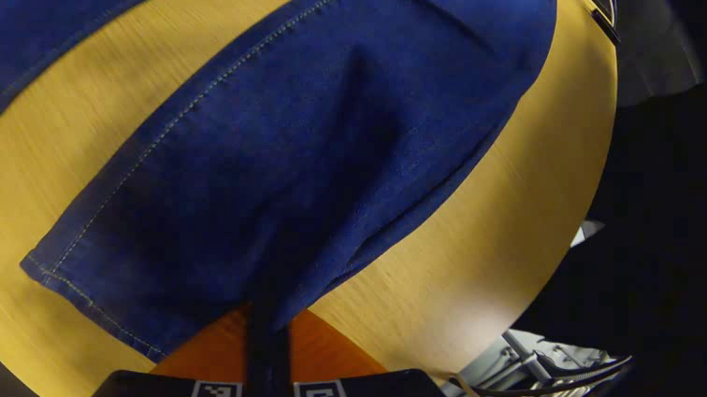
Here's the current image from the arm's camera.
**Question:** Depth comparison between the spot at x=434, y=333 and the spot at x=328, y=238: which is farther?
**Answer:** spot at x=434, y=333

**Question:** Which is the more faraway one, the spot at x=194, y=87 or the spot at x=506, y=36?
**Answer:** spot at x=506, y=36

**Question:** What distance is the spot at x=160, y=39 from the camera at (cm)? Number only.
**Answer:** 12.6

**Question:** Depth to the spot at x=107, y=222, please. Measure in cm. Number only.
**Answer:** 11.7

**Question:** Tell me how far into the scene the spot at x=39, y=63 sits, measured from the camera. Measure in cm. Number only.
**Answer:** 9.5

